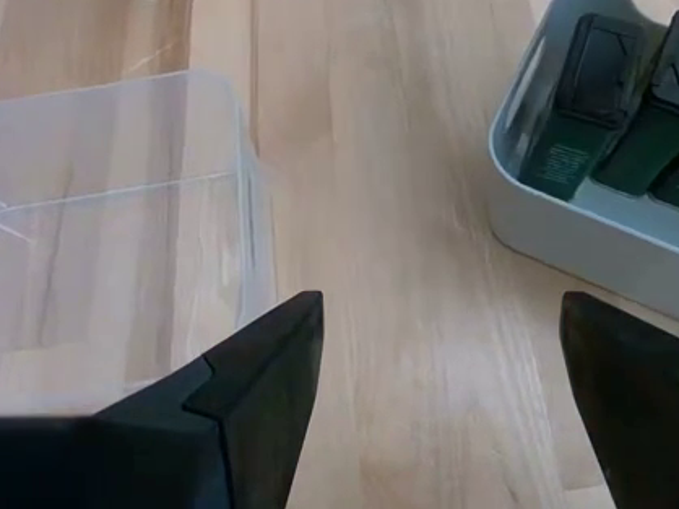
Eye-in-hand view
Prompt: Left or right: which way must the jaws travel to line up with the white tray located at x=622, y=241?
Response: right

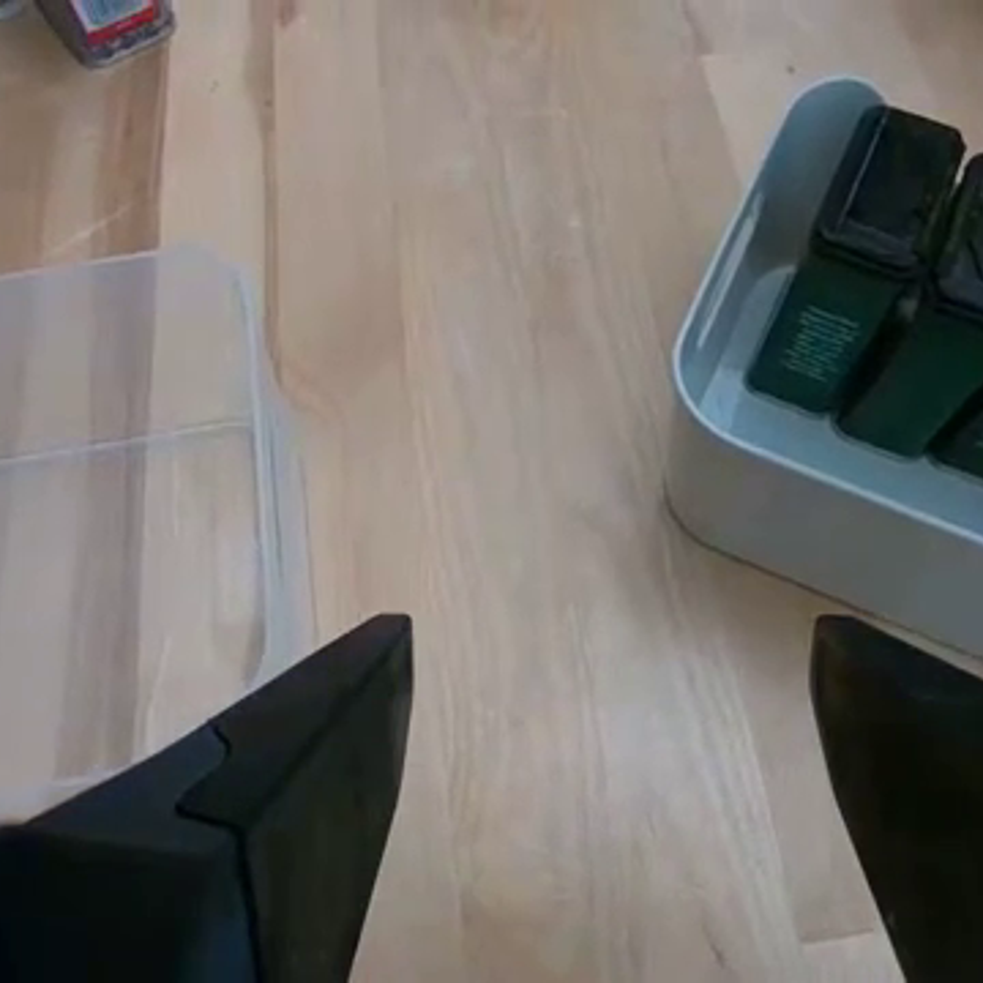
Prompt: Left or right: which way must the jaws travel to line up with the white tray located at x=927, y=544?
Response: right

